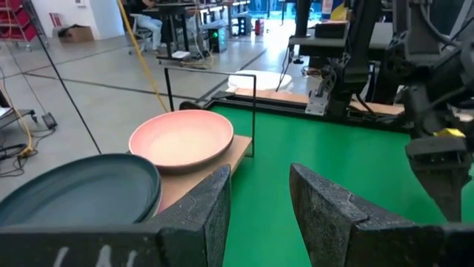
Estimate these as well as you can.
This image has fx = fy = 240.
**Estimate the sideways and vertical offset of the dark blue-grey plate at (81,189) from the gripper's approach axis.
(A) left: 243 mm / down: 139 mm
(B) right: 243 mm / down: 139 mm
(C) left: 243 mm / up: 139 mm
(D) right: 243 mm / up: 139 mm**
(A) left: 243 mm / down: 139 mm

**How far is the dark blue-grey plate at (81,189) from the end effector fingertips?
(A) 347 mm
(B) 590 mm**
(A) 347 mm

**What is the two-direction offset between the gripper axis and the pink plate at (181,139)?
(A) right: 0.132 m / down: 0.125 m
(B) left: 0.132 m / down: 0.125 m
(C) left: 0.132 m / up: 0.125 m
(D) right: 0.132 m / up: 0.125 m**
(B) left: 0.132 m / down: 0.125 m

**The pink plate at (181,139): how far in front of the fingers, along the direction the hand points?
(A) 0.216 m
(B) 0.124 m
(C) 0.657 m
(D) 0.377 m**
(D) 0.377 m

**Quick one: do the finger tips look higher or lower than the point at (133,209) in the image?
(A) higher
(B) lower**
(A) higher

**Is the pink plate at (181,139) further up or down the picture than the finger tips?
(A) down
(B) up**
(B) up

